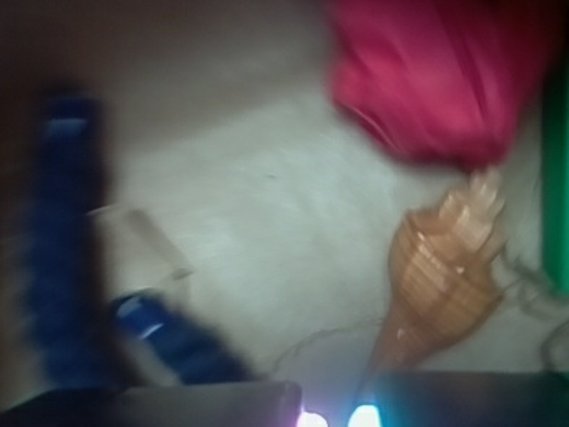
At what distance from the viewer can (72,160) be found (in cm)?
14.0

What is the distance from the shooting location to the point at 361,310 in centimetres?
14.3

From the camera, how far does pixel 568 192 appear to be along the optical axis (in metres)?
0.118

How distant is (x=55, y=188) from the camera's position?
13.8 cm

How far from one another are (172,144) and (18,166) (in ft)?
0.166

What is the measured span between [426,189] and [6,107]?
12.3 centimetres

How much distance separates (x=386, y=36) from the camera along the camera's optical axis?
0.345ft

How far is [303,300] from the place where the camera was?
0.476 feet

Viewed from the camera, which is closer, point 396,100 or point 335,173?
point 396,100

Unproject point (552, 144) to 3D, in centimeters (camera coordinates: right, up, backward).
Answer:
(7.2, 1.9, -12.4)

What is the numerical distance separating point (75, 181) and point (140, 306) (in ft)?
0.133

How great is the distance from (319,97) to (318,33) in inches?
0.71

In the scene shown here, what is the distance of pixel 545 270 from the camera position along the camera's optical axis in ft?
0.428

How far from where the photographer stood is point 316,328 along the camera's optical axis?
0.473 feet

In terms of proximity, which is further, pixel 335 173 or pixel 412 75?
pixel 335 173

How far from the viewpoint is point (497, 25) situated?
3.85 inches

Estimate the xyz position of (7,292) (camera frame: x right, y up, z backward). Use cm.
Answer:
(-9.1, -2.6, -15.8)

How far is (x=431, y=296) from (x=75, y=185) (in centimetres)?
10.4

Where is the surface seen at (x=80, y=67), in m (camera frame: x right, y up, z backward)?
(-0.057, 0.041, -0.137)

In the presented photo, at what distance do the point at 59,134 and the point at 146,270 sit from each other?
0.047 m

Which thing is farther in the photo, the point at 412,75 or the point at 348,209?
the point at 348,209
